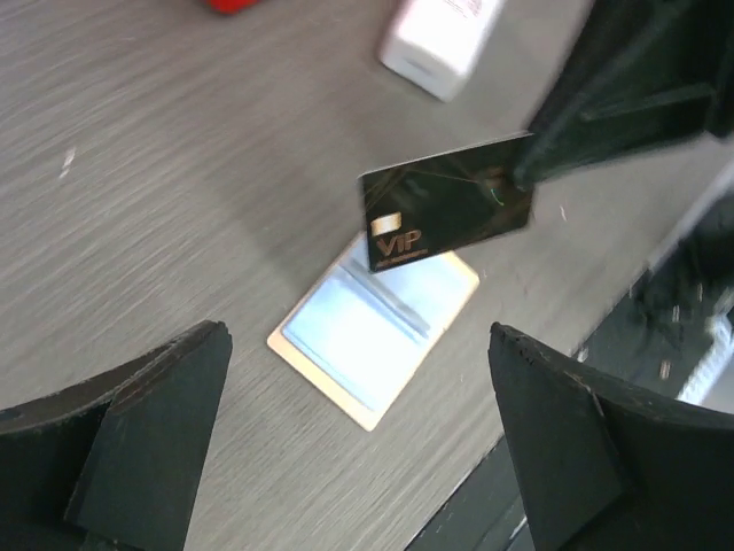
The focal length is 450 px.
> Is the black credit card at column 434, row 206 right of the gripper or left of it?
Right
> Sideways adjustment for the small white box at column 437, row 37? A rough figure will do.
Right 6 cm
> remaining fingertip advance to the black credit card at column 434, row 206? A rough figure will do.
7 cm
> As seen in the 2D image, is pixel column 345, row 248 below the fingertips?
No
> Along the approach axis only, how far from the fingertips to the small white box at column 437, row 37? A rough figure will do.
32 cm
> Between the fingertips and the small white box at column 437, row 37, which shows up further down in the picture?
The fingertips
